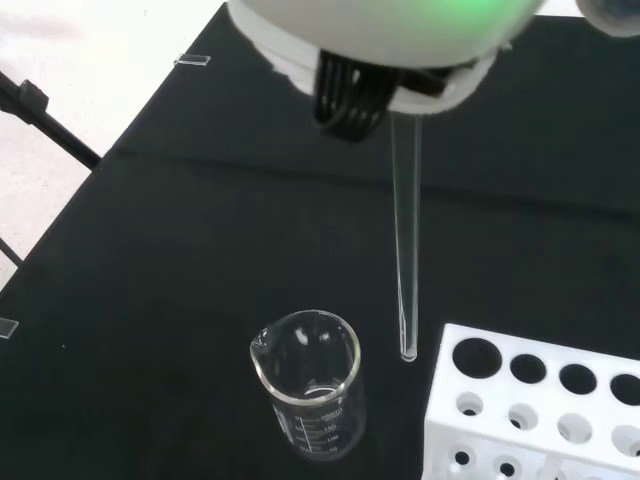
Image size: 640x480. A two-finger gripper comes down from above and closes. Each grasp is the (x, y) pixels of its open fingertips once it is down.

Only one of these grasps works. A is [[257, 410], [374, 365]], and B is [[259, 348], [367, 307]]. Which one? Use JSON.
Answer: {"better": "A", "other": "finger_hits_object"}

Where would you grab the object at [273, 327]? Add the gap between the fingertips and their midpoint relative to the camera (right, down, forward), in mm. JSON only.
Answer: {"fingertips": [[246, 392], [375, 358]], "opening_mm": 90, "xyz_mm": [-8, 91, 413]}

